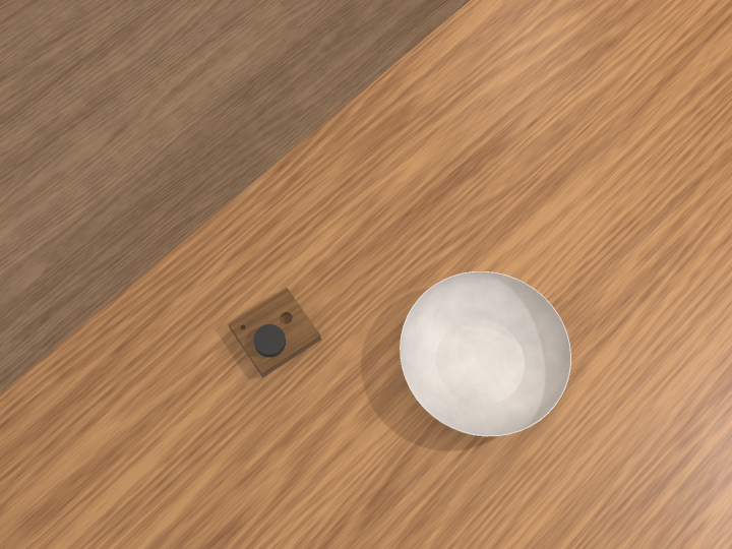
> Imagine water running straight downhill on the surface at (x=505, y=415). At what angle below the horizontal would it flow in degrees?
32
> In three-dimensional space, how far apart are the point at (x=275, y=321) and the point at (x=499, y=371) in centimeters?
29
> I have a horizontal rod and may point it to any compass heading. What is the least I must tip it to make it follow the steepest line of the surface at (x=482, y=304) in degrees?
31
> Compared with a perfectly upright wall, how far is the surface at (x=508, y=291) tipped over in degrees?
43
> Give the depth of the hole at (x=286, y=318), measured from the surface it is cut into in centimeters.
1
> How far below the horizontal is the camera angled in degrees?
68
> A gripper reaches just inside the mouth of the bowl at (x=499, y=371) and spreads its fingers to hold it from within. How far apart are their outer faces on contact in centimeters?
20
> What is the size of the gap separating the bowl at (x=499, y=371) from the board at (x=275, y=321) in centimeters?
10
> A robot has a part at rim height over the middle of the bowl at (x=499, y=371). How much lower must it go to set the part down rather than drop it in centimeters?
4
